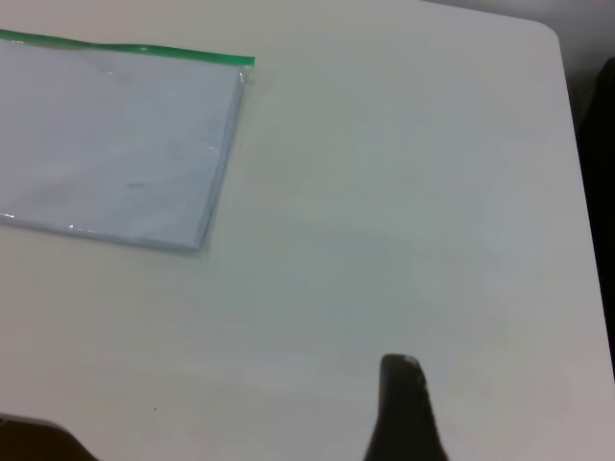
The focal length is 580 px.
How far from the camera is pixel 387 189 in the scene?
0.57 metres

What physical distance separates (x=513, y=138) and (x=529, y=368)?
0.832 feet

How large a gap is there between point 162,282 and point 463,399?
0.27 m

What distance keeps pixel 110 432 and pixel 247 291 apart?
0.15 meters

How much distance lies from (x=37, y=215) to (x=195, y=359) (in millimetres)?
192

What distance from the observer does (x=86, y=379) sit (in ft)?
1.47

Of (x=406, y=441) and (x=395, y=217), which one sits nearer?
(x=406, y=441)

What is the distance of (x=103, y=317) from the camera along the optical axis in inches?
18.70

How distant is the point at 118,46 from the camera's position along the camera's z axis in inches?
24.64

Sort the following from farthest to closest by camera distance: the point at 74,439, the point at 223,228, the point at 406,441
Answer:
1. the point at 223,228
2. the point at 74,439
3. the point at 406,441

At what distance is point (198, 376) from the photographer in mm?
459

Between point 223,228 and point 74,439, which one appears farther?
point 223,228

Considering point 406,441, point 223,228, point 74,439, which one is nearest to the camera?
point 406,441

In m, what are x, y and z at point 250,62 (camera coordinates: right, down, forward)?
(-0.056, -0.186, 0.633)

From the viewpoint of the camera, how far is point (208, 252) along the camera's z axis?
0.52 meters

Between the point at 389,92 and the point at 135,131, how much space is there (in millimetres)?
271

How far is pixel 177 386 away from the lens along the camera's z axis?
1.486ft

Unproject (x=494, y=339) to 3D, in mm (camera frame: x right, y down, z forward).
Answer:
(164, 89, 502)

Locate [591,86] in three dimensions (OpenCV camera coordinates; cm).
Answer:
(40.2, -20.7, 82.0)

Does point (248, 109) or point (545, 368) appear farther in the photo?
point (248, 109)

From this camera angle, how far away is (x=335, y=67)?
65.0cm

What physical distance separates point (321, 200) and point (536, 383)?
0.24 meters

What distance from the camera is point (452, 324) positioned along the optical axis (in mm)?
505
